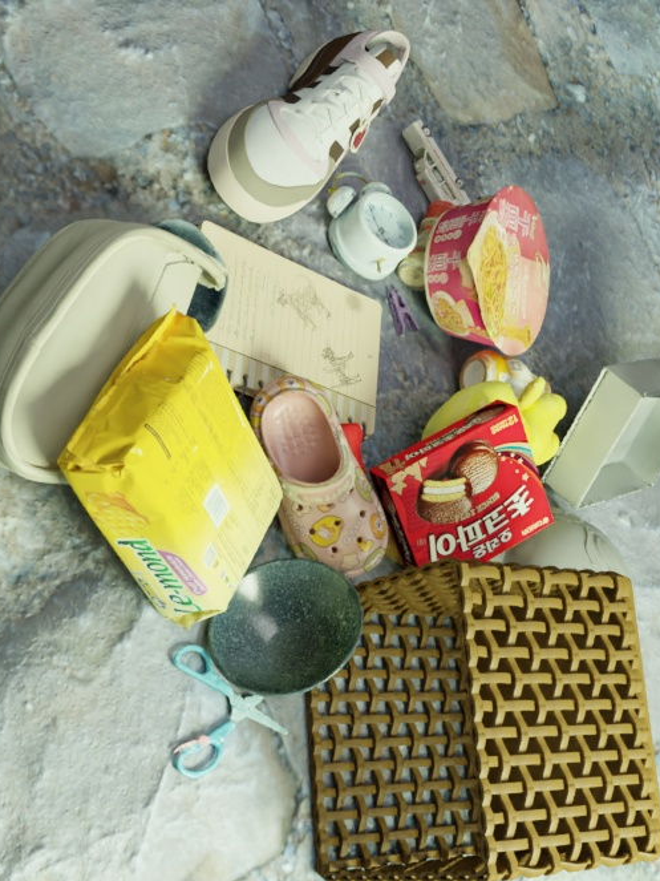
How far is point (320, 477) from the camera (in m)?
1.07
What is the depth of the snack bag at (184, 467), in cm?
98.5
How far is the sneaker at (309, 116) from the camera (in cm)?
122.5
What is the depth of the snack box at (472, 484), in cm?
118.5
